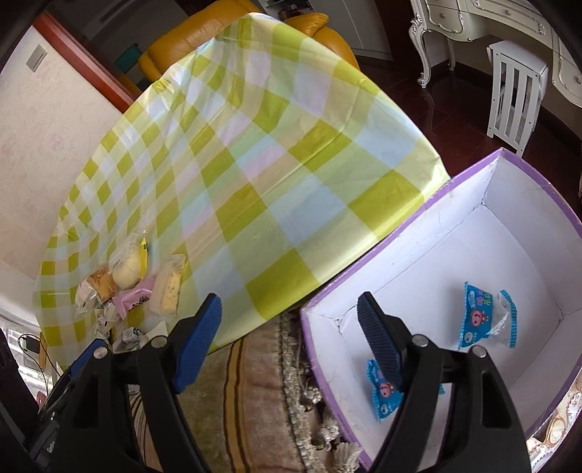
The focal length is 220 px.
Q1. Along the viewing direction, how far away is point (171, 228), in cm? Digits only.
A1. 29.7

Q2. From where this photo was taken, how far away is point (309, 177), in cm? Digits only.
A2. 21.7

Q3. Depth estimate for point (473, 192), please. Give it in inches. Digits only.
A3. 7.8

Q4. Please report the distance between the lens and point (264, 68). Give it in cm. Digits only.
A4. 25.0

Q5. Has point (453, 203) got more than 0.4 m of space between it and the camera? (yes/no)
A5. no

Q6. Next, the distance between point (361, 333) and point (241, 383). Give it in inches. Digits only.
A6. 6.6

